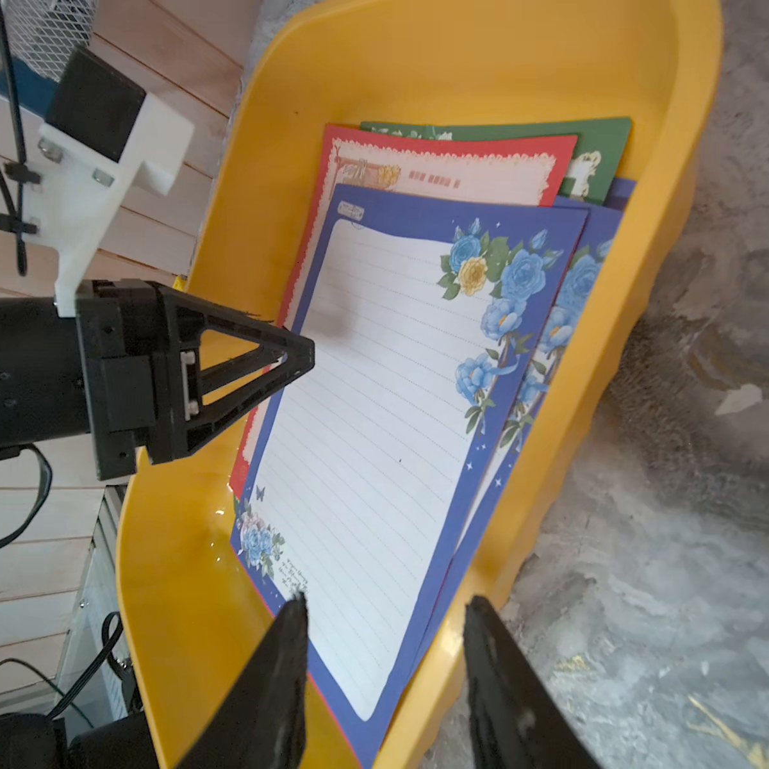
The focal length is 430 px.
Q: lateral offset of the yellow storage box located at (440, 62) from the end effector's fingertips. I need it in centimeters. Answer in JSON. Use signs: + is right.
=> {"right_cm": 2.1}
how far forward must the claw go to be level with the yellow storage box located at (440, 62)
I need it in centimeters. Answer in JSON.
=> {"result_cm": 16.4}
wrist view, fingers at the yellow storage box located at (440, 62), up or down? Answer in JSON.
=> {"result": "up"}
